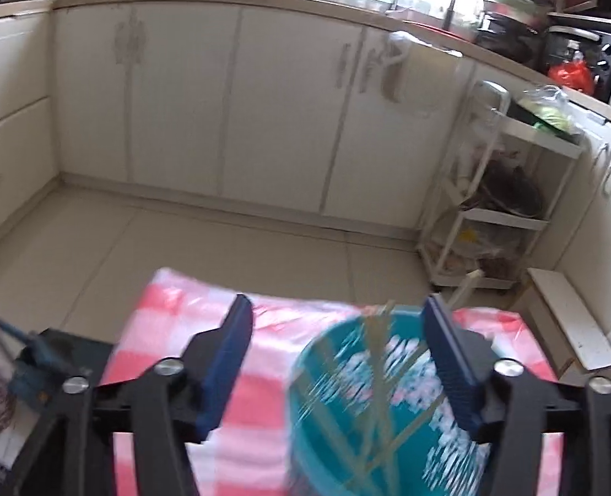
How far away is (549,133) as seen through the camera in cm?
73.1

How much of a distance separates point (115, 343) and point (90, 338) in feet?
0.26

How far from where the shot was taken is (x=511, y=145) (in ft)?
3.19

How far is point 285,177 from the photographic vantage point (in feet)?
3.76

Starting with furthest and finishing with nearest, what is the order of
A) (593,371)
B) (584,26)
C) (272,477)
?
(584,26)
(593,371)
(272,477)

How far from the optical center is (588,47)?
2.604 feet

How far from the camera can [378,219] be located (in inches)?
48.78

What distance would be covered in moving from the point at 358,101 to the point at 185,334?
887 mm

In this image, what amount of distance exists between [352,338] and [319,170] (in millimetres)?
992

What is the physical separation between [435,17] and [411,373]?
1557 millimetres

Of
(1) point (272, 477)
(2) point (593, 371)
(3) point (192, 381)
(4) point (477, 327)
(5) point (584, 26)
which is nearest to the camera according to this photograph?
(3) point (192, 381)

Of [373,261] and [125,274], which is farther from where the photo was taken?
[373,261]

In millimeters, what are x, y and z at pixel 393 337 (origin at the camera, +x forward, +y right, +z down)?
(198, 53, 55)

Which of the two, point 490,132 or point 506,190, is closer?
point 490,132

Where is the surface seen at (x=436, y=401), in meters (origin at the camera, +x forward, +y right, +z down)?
(0.194, 0.083, 0.103)

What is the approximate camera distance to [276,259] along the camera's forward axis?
1128 mm

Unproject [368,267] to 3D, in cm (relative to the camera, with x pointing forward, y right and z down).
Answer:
(117.9, 22.2, 6.9)

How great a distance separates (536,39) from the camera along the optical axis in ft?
3.42

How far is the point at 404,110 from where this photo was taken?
38.37 inches

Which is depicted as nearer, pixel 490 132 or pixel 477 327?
pixel 477 327

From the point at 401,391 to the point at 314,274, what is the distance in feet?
2.93

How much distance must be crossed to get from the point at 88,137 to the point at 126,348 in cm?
112.2

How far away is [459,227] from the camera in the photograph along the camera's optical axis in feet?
3.17
